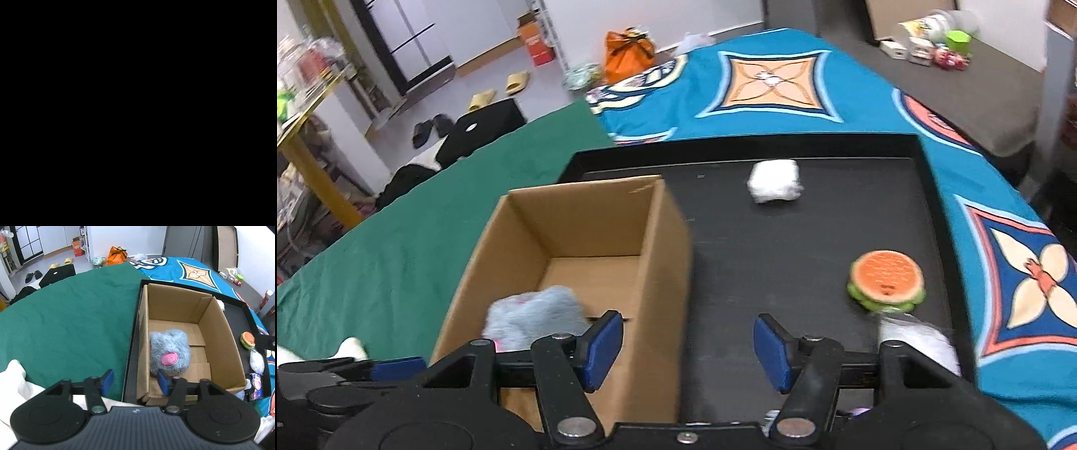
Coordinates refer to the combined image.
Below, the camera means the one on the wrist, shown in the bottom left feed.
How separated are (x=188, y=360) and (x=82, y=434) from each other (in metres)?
0.16

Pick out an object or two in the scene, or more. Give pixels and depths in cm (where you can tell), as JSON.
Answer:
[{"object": "squishy burger toy", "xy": [247, 340]}, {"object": "cardboard box", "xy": [222, 343], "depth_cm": 18.9}, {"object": "grey plush toy", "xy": [169, 353], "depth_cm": 16.3}, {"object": "green cloth", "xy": [68, 322], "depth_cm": 29.1}, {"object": "small packet", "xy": [257, 383]}]

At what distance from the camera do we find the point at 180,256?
1.14m

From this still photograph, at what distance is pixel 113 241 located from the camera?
3.330 feet

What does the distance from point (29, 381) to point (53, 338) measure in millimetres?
121

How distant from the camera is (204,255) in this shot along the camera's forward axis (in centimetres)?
53.5

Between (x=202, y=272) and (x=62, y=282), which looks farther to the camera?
(x=202, y=272)

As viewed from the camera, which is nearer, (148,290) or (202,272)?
(148,290)

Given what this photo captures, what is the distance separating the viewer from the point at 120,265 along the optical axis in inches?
17.32

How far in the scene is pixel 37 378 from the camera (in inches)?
8.28

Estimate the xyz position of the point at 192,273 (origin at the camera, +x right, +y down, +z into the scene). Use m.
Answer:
(0.235, -0.278, 0.440)

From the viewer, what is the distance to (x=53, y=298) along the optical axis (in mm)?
336

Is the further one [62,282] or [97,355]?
[62,282]

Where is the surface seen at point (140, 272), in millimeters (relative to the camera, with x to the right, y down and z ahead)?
(17, -248, 415)

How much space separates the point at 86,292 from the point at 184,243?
128.0 cm

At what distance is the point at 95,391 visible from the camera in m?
0.08

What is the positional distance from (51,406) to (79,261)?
5.870 feet

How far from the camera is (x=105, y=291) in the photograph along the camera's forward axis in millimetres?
353
